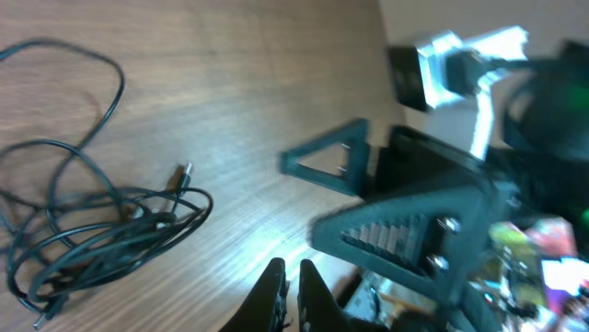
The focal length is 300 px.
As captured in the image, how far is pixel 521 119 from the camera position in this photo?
0.203m

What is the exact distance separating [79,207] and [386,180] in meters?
0.240

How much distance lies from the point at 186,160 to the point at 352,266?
355 mm

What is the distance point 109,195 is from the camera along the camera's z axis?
250mm

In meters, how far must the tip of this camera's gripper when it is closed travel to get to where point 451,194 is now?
0.082

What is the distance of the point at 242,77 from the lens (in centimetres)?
37.6

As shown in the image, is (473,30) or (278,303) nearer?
(278,303)

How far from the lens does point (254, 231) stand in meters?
0.365

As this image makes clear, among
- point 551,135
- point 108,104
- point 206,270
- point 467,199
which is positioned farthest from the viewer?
point 206,270

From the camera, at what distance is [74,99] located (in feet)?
0.781

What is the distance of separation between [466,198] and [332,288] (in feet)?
1.269

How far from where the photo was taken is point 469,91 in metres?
0.166

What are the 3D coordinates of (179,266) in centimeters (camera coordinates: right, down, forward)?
(-11.3, 9.6, 28.9)

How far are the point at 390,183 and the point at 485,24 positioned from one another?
60.7 centimetres

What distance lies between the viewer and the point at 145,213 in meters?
0.270

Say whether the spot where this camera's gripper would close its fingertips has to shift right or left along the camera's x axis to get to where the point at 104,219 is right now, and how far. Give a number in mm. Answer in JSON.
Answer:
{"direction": "left", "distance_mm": 157}

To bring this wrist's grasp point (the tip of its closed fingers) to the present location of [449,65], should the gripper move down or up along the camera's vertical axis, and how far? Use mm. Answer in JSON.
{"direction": "up", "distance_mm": 89}

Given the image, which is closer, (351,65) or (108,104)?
(108,104)

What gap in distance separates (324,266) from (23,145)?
38.7 cm

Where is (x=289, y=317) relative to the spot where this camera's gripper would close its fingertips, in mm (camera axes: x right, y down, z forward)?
(-6, 163, 294)

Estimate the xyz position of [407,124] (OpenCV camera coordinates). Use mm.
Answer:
(298, -114, 792)

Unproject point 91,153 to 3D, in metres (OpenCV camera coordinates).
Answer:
(-0.167, -0.011, 0.243)

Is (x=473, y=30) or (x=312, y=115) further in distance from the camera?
(x=473, y=30)

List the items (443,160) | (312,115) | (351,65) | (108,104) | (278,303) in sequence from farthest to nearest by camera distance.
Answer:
(351,65), (312,115), (108,104), (443,160), (278,303)

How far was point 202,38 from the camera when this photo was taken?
1.105 ft

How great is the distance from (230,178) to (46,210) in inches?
6.67

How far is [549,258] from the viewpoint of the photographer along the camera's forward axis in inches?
76.31
